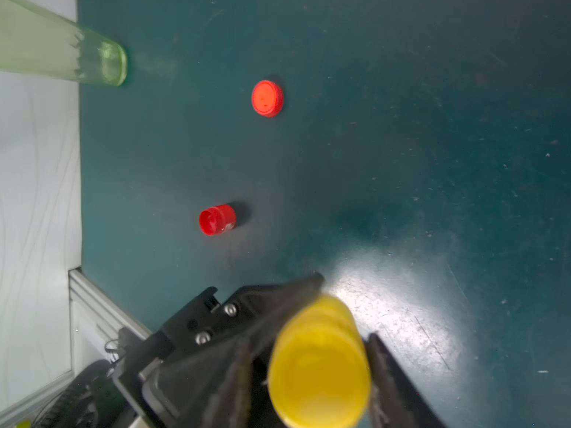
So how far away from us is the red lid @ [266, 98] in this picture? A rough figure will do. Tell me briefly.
That's 267 mm.
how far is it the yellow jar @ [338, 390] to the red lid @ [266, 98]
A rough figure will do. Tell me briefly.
Around 255 mm.
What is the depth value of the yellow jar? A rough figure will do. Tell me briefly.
Approximately 76 mm.
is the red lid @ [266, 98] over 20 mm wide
Yes.
